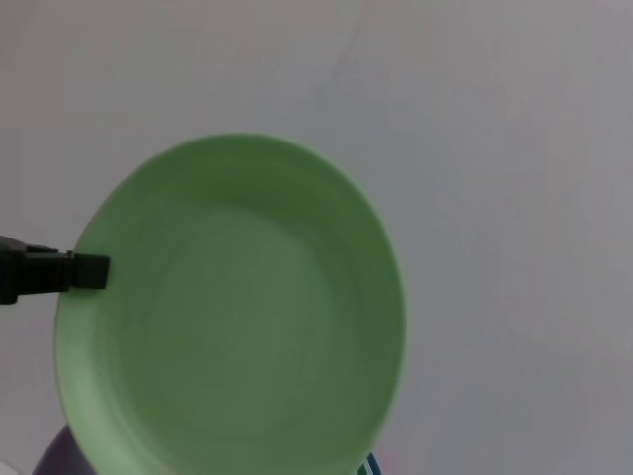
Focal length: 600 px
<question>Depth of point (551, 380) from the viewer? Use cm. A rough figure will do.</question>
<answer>50 cm.</answer>
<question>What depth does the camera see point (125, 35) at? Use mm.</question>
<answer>642 mm.</answer>
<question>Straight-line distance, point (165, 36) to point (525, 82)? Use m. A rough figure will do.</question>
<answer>0.37 m.</answer>
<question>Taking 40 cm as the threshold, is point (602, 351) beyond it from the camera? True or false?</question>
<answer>True.</answer>
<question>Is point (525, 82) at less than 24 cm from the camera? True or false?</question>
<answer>False.</answer>
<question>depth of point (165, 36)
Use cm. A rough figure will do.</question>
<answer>64 cm.</answer>
